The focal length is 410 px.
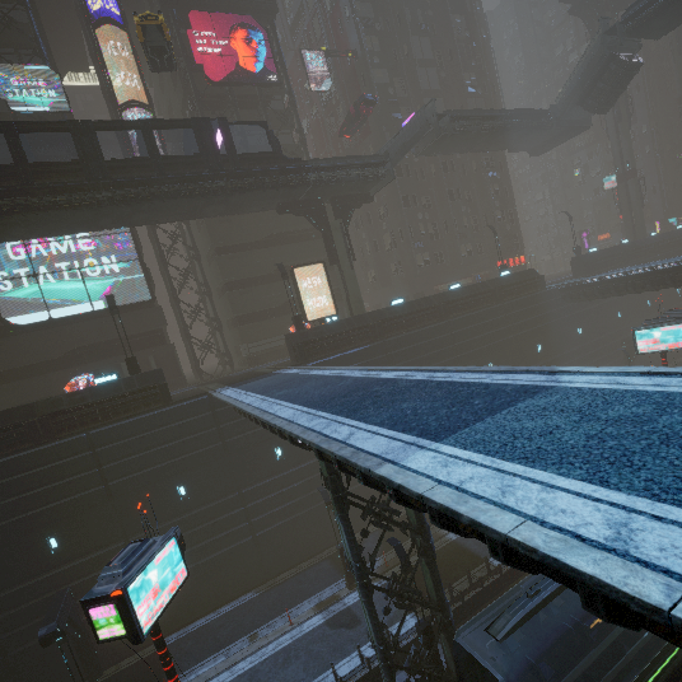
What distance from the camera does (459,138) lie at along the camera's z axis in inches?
1377

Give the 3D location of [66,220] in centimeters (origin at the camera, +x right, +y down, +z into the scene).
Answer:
(-1498, -650, 2393)

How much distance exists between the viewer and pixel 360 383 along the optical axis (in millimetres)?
12726

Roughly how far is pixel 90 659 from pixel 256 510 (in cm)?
1015

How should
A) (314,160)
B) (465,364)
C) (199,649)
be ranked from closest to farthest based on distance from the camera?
1. (199,649)
2. (314,160)
3. (465,364)

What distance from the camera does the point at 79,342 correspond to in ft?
100

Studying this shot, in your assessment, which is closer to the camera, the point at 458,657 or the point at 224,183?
the point at 458,657

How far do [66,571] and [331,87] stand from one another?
48.9 m

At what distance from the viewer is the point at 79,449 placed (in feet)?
68.5

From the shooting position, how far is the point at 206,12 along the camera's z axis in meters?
34.0

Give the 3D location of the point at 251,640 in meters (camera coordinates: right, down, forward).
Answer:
(-4.42, 14.95, 19.64)

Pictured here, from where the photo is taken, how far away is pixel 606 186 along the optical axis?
59.0 m

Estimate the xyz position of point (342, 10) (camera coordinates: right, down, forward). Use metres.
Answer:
(0.38, -31.55, 41.38)

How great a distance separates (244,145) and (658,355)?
4659cm

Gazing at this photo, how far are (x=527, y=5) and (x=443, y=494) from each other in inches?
3794

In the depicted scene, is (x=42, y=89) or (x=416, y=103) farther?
(x=416, y=103)

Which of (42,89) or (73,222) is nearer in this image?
(73,222)

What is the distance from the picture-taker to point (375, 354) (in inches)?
1102

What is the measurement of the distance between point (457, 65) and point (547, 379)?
4934cm

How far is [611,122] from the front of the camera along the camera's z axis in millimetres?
47570

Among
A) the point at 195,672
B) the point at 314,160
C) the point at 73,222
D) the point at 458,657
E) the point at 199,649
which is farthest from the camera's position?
the point at 314,160

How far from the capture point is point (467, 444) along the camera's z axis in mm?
5518

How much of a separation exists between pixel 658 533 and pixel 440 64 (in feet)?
180
